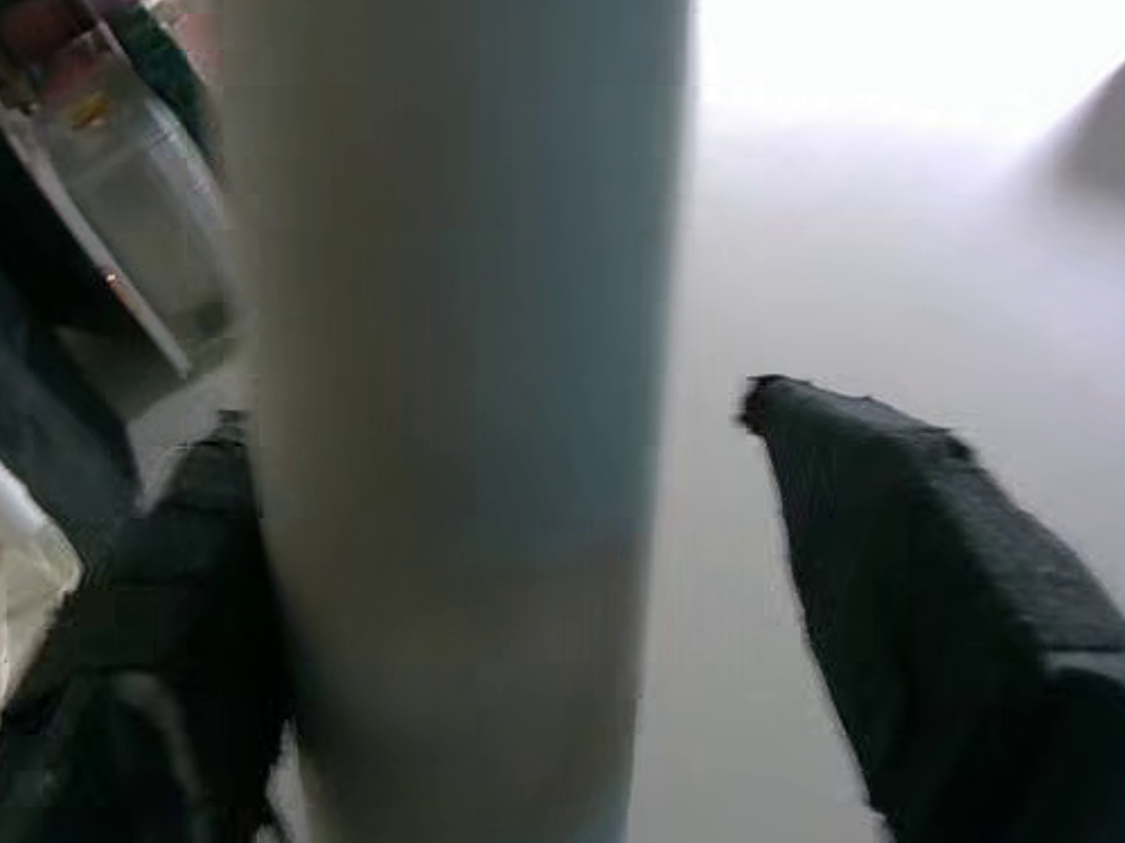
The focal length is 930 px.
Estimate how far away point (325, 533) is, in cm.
6.6
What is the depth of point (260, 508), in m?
0.072
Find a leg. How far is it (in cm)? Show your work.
Pixel: (452, 364)
Edge pixels: (246, 338), (663, 338)
Size in the image = 663 − 246 = 417 px
Actual size ≈ 2.9 cm
Depth = focal length × actual size ÷ size in the image = 930 × 2.9 ÷ 417 = 6.5 cm
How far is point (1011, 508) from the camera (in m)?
0.068
